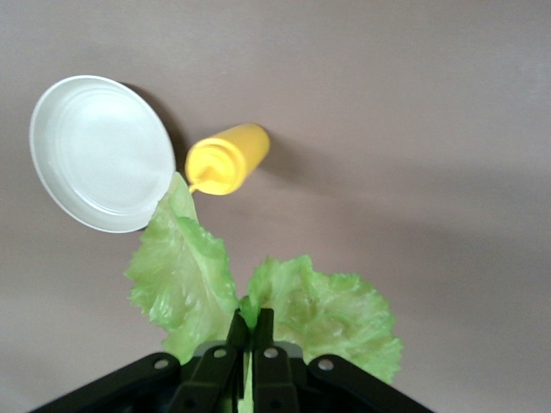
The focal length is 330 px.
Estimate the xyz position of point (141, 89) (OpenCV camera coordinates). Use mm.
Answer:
(-166, -144, 403)

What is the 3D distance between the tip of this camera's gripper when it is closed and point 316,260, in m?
0.28

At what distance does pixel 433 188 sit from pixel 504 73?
133 millimetres

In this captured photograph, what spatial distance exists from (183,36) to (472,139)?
33.9cm

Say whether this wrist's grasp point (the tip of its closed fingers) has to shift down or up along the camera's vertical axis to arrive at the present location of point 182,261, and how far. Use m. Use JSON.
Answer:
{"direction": "up", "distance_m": 0.034}

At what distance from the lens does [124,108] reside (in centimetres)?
40.4

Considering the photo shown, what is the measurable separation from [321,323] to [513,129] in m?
0.33

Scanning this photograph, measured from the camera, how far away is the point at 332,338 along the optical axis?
0.496 ft

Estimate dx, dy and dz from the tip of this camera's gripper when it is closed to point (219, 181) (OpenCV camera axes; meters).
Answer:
(-0.034, -0.081, 0.097)

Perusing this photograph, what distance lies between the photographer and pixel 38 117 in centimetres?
41.4

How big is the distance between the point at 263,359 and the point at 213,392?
0.03 metres

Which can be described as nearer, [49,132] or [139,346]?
[49,132]

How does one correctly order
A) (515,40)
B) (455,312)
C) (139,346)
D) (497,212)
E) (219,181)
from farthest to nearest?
(139,346), (455,312), (497,212), (515,40), (219,181)

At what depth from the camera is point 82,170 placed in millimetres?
447

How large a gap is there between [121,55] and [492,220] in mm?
476

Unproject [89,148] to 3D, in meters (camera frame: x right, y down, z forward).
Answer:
(-0.248, -0.078, 0.435)

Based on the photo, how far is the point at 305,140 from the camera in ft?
1.27

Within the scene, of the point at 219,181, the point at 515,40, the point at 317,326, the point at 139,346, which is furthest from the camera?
the point at 139,346

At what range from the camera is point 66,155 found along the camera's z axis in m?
0.44

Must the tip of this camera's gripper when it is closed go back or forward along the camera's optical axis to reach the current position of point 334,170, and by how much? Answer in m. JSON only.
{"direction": "forward", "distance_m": 0.228}

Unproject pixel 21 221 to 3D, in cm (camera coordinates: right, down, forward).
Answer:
(-39.2, 2.1, 50.4)

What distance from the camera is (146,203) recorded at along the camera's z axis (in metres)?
0.44

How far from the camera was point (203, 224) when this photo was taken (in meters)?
0.45

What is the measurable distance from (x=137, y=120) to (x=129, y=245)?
0.18 metres

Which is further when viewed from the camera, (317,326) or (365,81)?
(365,81)

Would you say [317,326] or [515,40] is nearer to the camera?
[317,326]

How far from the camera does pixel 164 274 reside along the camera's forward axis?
0.512 feet
